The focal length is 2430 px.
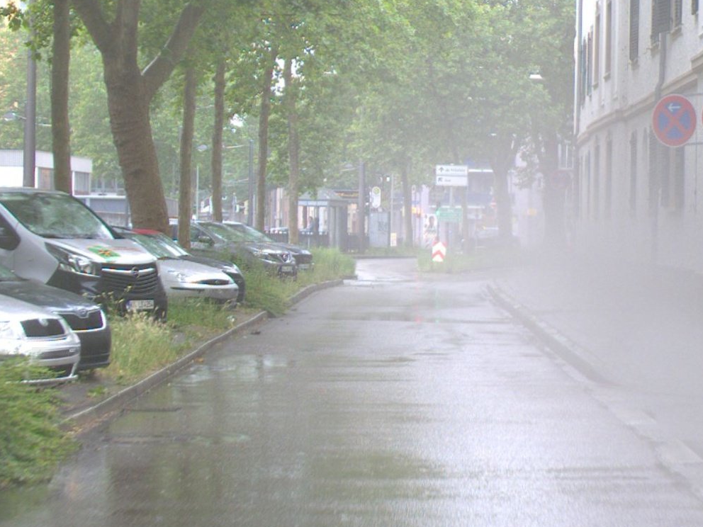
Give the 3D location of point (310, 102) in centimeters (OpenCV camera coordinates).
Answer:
(-121, -472, 7169)

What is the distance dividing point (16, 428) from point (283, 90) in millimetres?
55563

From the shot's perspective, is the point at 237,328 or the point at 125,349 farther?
the point at 237,328

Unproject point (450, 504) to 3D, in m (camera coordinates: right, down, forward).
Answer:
(0.53, 1.30, 13.16)

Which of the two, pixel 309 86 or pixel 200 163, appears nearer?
pixel 200 163

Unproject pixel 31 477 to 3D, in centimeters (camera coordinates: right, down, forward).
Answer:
(-189, 126, 1442)

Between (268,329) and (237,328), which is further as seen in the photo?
(268,329)

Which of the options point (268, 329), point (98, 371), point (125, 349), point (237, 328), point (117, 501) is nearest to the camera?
point (117, 501)

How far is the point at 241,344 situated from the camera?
1250 inches

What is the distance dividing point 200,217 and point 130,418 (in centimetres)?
3366

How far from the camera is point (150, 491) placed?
1407cm

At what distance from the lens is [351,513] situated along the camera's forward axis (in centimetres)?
1294

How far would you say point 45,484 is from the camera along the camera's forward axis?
569 inches

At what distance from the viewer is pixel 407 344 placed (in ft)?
91.0

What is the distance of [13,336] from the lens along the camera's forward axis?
16.3m

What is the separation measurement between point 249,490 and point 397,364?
13210mm

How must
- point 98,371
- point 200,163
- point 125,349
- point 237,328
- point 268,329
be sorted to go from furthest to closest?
point 200,163 > point 268,329 > point 237,328 > point 125,349 > point 98,371

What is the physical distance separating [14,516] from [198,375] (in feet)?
37.7

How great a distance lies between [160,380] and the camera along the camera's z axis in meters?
23.3

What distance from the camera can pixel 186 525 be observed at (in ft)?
41.3

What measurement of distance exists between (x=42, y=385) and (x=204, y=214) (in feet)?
123

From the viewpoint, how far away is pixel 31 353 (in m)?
16.7

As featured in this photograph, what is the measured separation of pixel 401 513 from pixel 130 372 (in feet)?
34.7
